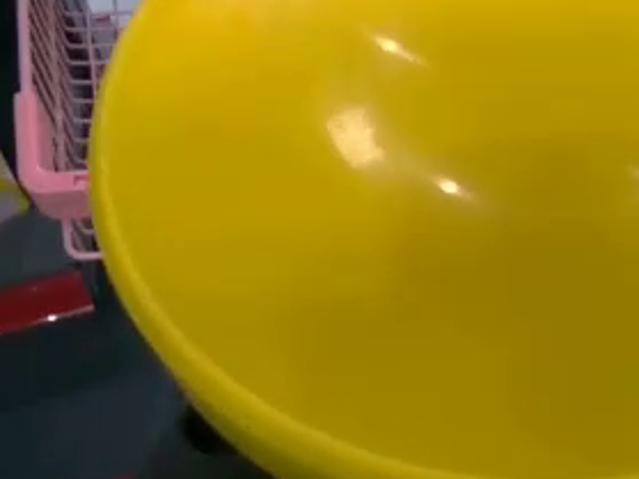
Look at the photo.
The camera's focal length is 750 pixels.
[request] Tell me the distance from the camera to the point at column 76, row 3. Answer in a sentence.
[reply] I'd estimate 670 mm.
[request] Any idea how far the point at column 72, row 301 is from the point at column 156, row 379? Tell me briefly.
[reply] About 372 mm, straight-line.
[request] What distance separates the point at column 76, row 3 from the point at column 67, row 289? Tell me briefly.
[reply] 245 mm or so.
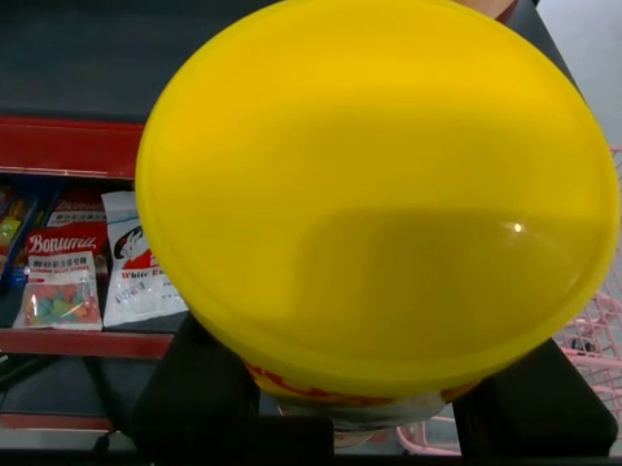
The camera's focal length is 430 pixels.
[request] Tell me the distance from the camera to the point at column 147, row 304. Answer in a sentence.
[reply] I'd estimate 647 mm.
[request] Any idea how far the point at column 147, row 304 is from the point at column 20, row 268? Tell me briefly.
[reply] About 220 mm, straight-line.
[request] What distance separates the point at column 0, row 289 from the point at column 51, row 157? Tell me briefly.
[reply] 486 mm or so.
